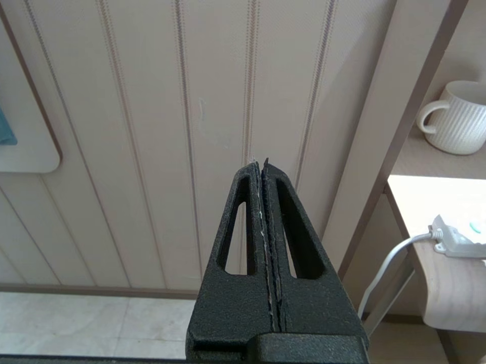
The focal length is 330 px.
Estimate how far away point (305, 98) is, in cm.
58.3
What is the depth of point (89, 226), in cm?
82.3
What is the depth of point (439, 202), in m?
0.439
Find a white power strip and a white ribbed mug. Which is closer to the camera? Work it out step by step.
White power strip: at (472, 240), depth ≈ 37.2 cm
White ribbed mug: at (470, 106), depth ≈ 47.0 cm
Compare the depths: 37.2 < 47.0
Closer: white power strip
